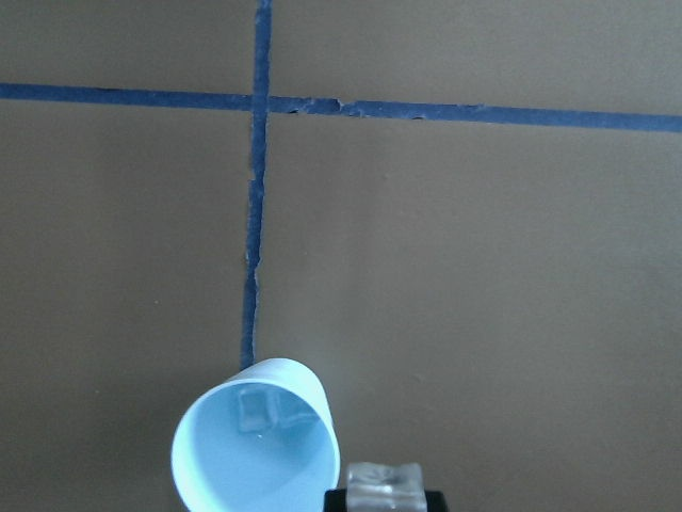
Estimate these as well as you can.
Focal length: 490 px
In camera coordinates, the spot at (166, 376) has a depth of 309 millimetres.
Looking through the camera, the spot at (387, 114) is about 300 millimetres away.
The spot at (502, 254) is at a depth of 301 millimetres.
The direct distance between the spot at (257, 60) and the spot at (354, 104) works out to 65 millimetres.
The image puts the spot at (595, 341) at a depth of 302 millimetres.
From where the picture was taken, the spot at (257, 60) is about 301 millimetres away.
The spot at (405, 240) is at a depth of 302 millimetres.
